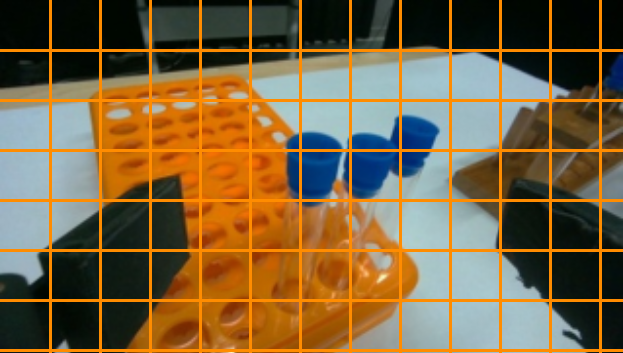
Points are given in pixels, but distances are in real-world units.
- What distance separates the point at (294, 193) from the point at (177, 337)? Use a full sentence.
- The point at (294, 193) and the point at (177, 337) sit about 76 millimetres from each other.
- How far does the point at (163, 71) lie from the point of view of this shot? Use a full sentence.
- From where the picture was taken, the point at (163, 71) is about 1772 millimetres away.
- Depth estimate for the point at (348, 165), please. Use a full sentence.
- The distance from the camera to the point at (348, 165) is 107 millimetres.
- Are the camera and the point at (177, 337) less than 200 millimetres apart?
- yes
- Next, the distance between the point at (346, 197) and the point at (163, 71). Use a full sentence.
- The Euclidean distance from the point at (346, 197) to the point at (163, 71) measures 1949 millimetres.
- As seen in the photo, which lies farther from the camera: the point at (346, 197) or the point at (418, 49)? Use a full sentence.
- Comparing how far the point at (346, 197) and the point at (418, 49) are from the camera, the farther is the point at (418, 49).
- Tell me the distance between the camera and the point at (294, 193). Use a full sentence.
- The camera is separated from the point at (294, 193) by 97 millimetres.
